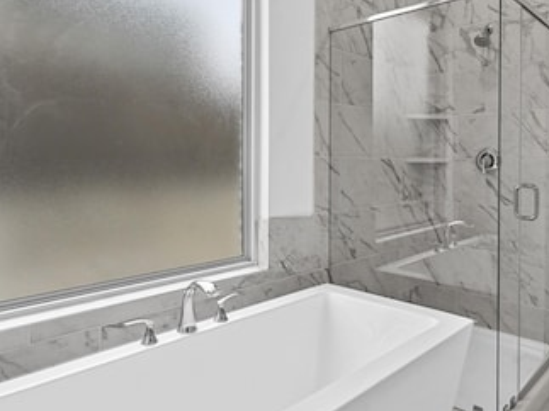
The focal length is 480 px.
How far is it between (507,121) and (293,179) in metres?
1.06

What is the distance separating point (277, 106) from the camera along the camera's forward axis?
2298 millimetres

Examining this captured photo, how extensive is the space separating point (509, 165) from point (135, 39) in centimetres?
166

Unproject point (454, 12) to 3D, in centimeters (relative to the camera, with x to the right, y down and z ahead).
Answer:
(81, -87, 198)

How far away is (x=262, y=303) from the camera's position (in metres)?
2.21

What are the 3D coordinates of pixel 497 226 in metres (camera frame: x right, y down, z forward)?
(1.00, 0.10, 1.99)

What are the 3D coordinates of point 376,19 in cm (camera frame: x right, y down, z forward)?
(53, -96, 234)

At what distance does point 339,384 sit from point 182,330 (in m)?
0.71

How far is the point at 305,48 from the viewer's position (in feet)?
7.80

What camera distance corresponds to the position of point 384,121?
2345 mm

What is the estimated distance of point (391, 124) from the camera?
2.31 metres

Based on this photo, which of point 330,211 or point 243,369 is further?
point 330,211

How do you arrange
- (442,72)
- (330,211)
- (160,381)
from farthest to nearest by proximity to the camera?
(330,211), (442,72), (160,381)

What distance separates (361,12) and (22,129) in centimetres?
181

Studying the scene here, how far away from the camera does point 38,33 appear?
177 cm

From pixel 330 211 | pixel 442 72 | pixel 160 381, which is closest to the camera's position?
pixel 160 381

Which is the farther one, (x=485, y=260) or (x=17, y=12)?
(x=485, y=260)

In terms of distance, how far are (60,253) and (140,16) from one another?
94cm

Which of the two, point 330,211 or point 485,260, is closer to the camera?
point 485,260

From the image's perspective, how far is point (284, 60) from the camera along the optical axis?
2308 mm

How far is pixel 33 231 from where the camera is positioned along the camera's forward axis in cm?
182

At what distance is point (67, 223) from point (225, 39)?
1008mm

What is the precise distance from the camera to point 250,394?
6.34 ft
